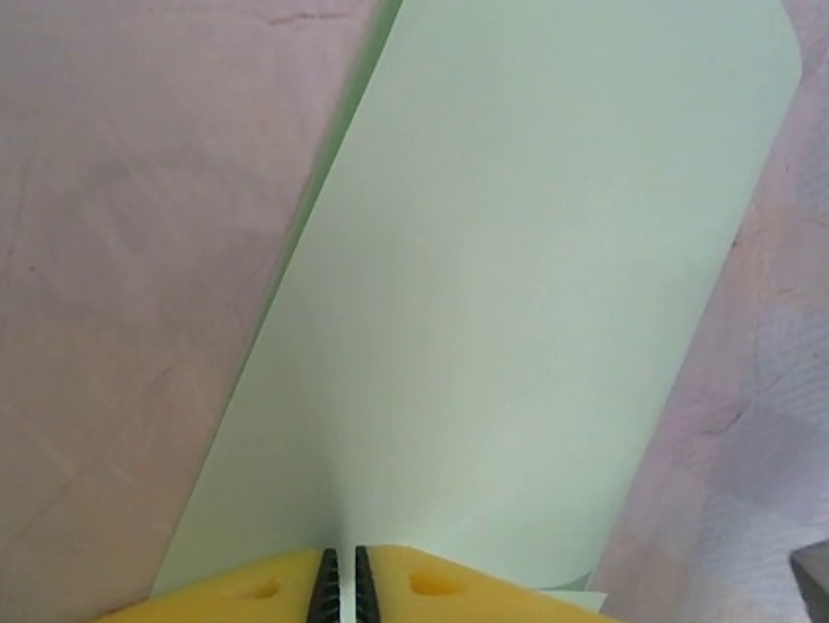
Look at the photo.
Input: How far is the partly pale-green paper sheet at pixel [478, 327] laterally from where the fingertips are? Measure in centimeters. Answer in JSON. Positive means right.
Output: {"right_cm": 1.8}
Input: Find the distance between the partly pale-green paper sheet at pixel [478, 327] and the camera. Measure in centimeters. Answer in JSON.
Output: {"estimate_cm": 10.1}
